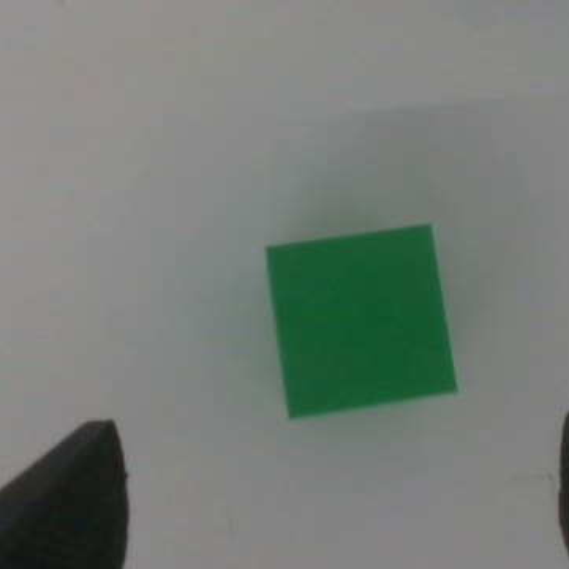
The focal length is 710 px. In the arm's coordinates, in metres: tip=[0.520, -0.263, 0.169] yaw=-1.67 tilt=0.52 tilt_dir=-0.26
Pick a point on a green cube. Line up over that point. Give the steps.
Green cube: pixel (356, 297)
Where the gripper would land: (314, 419)
Error right in the image ≈ 0.010 m
Error up in the image ≈ 0.036 m
Image right, in the arm's axes = (cos(yaw), sin(yaw)) = (cos(-1.67), sin(-1.67)) = (-0.099, -0.995)
Image up, in the arm's axes = (-sin(yaw), cos(yaw)) = (0.995, -0.099)
Move = error right × image right + error up × image up = 0.010 × (-0.099, -0.995) + 0.036 × (0.995, -0.099) = (0.035, -0.014) m
New position = tip + move = (0.520, -0.263) + (0.035, -0.014) = (0.555, -0.277) m
Length of the move = √(0.035² + (-0.014)²) = 0.038 m
Lined up before moving (within 0.02 m)? 0.038 ≥ 0.02, so no
